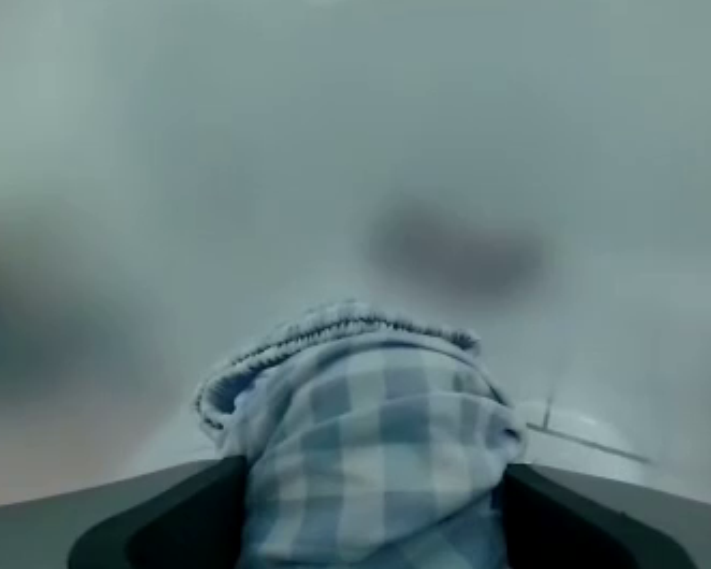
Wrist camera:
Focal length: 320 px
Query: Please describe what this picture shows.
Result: A piece of blue-and-white checked fabric with a gathered edge is held between two dark gripper jaws, against a pale, blurred background.
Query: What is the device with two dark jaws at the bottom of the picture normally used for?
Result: It is normally used for grasping and holding objects.
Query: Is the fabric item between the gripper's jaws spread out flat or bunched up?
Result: It is bunched up.
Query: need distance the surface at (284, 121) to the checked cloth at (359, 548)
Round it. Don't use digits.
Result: thirty-eight centimetres
